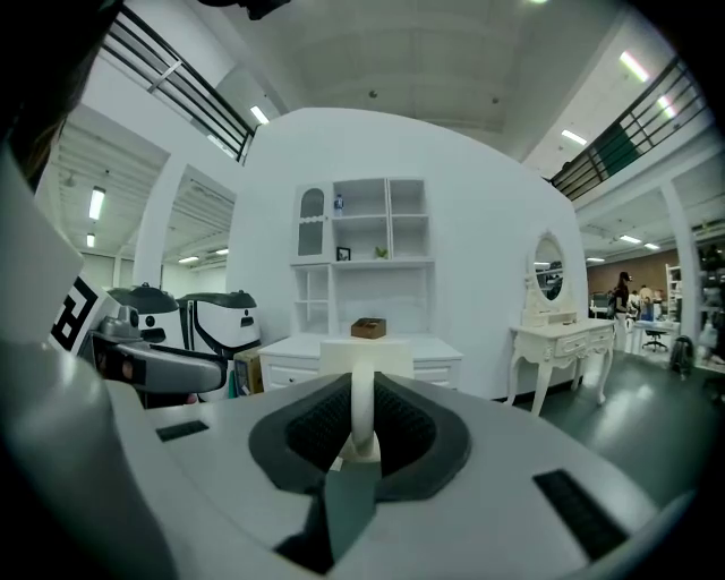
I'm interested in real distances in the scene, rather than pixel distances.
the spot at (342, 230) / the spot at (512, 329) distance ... 165.2 cm
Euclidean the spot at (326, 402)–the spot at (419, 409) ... 4.4 cm
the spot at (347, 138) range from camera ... 146.4 cm
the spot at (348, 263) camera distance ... 114.4 cm
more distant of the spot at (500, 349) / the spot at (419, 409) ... the spot at (500, 349)
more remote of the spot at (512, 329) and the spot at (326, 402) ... the spot at (512, 329)
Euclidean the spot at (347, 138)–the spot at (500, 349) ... 250.2 cm
